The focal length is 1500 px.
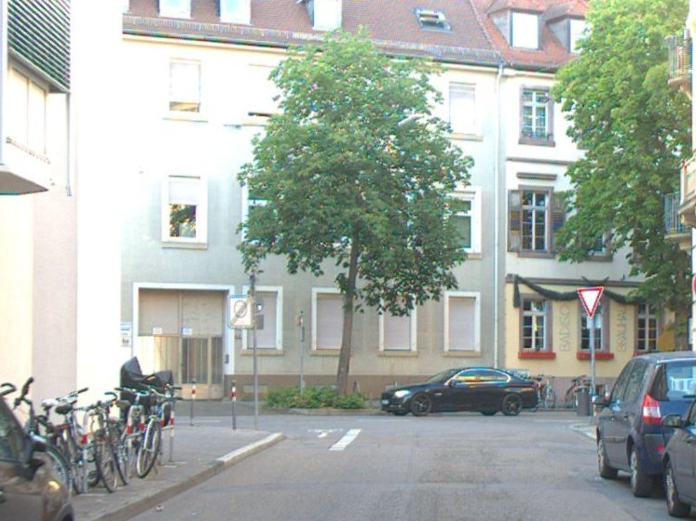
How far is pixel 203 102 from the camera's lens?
5264 cm

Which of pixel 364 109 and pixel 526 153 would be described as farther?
pixel 526 153

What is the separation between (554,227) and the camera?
56562 millimetres

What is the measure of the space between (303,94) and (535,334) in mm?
15097

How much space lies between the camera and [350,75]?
47.2 meters

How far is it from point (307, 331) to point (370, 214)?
9.60 m

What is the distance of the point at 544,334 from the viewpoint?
56418 mm

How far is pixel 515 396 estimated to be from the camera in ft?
149

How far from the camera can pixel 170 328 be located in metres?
52.4

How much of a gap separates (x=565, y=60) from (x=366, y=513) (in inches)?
1730

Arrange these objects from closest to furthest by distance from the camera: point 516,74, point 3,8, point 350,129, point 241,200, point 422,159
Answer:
1. point 3,8
2. point 350,129
3. point 422,159
4. point 241,200
5. point 516,74

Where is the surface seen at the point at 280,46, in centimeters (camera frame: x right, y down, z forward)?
(-229, -708, 5310)

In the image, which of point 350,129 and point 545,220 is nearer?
point 350,129

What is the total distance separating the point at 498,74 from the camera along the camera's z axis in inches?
2205

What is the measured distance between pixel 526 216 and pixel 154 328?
1485 centimetres

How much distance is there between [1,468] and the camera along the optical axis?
294 inches

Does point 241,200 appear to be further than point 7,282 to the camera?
Yes

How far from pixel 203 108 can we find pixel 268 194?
7.58 metres

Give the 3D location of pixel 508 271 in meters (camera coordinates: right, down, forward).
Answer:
(5.98, 0.38, 55.91)

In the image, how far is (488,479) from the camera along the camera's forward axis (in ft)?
64.5

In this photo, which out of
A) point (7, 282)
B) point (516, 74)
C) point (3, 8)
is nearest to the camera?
point (3, 8)

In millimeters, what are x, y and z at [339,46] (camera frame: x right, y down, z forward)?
(-226, -6473, 48325)

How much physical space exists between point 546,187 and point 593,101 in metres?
7.57
